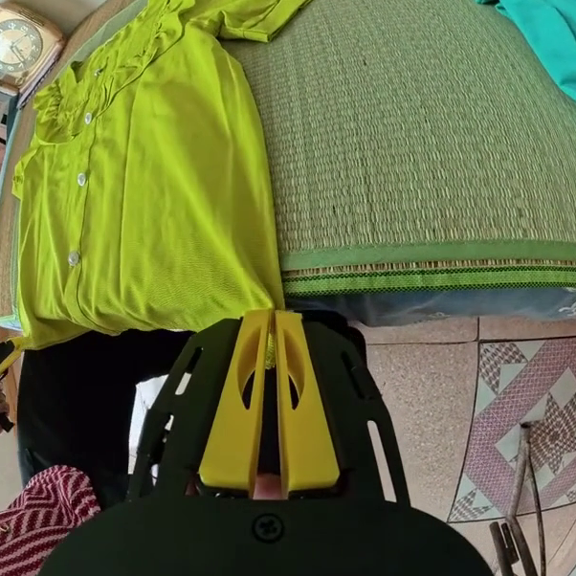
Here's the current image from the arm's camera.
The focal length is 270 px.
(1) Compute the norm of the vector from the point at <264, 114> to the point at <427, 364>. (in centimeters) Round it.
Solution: approximately 69 cm
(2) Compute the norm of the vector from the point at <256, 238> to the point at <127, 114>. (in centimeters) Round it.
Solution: approximately 31 cm
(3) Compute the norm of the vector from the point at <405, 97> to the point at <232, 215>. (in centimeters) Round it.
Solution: approximately 18 cm
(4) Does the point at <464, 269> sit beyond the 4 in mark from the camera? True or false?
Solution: true
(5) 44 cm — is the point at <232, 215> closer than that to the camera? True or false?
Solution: true
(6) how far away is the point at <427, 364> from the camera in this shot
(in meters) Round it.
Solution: approximately 0.65 m
